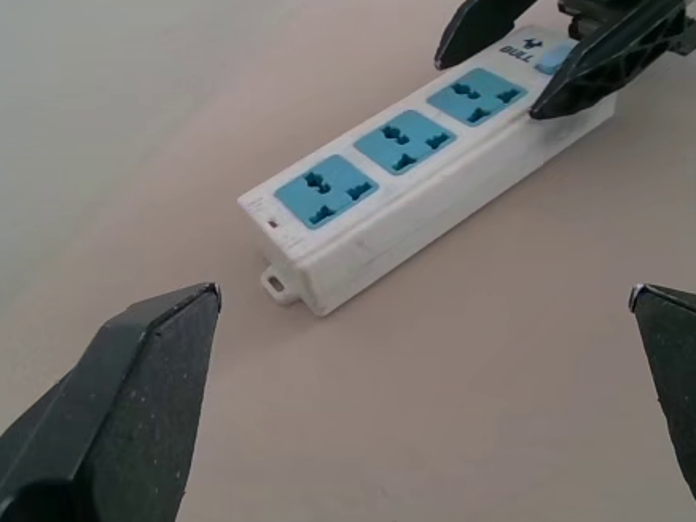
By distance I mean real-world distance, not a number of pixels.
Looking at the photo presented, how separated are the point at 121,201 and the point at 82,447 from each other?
336mm

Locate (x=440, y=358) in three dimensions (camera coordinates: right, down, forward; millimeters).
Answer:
(37, 40, 254)

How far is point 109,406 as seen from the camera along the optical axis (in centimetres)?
6.5

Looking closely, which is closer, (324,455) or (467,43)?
(324,455)

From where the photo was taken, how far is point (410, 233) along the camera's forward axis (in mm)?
274

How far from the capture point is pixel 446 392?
0.244m

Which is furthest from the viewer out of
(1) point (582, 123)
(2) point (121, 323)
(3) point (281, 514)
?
(1) point (582, 123)

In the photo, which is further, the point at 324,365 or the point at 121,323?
the point at 324,365

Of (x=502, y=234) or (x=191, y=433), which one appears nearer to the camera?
(x=191, y=433)

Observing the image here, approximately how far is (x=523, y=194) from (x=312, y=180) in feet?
0.331

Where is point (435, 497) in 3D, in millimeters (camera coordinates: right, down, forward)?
(31, 83, 221)

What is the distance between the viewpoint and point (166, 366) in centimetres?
8.0

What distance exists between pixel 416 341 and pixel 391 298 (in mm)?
25

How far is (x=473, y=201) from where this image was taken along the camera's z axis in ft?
0.941

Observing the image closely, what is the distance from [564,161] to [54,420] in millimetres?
288

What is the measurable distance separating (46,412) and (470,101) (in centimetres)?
26.4

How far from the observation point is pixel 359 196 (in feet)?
0.880

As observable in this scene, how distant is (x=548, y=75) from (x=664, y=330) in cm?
22.9

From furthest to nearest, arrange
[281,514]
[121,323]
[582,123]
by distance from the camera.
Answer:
[582,123]
[281,514]
[121,323]

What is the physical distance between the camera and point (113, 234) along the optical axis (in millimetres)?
355

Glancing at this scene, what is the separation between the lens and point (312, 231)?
10.26 inches

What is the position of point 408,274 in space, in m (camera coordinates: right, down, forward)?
(0.027, 0.006, 0.285)

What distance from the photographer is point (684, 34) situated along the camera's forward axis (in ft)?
0.898
